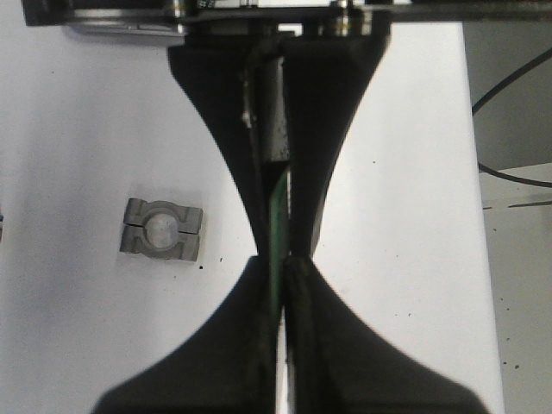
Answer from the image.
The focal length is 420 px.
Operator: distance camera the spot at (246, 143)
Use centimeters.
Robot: 11 centimeters.
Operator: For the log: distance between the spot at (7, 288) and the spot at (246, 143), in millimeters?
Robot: 264 millimeters.
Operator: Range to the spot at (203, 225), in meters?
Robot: 0.31 meters.
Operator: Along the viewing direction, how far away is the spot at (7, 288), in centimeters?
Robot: 29 centimeters.
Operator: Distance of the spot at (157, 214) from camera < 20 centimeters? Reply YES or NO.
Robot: NO.
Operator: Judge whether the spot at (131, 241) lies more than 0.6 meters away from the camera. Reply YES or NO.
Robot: NO.
